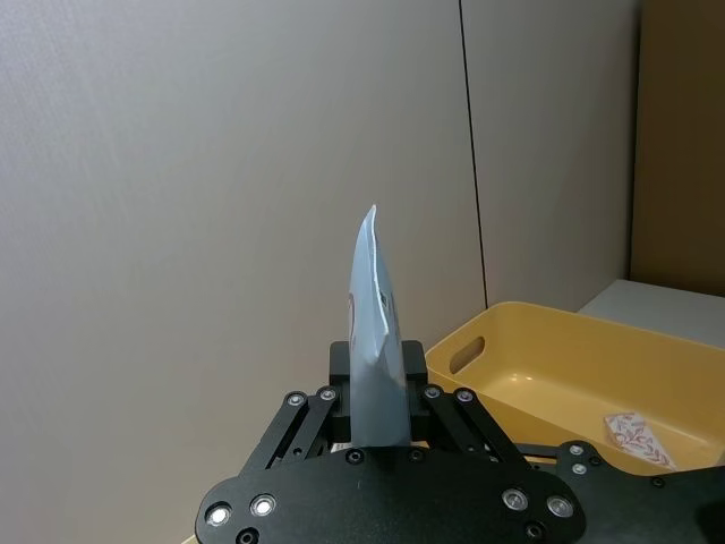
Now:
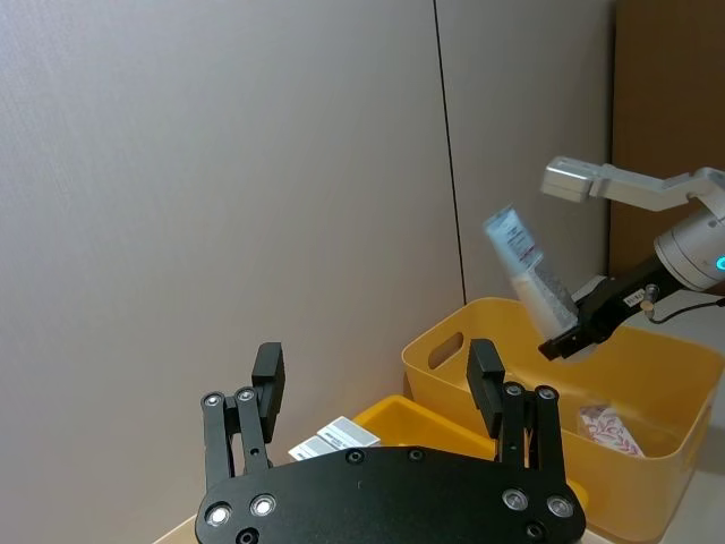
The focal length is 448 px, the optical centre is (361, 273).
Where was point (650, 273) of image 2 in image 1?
moved
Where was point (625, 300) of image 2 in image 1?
moved
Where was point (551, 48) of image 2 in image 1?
[574, 49]
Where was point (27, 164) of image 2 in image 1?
[60, 165]
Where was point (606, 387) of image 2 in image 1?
[632, 394]
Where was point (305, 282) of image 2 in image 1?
[328, 285]
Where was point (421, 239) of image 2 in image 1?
[444, 242]
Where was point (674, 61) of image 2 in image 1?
[701, 62]
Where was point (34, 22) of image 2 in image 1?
[70, 24]
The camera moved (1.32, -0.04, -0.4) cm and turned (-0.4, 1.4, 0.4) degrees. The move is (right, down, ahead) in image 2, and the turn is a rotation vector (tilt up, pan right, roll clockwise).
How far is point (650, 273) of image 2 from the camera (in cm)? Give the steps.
Match in image 1: it moved, so can't triangulate
Depth ≈ 38.1 cm
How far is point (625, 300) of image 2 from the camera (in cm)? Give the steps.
Match in image 1: it moved, so can't triangulate
Depth ≈ 40.1 cm
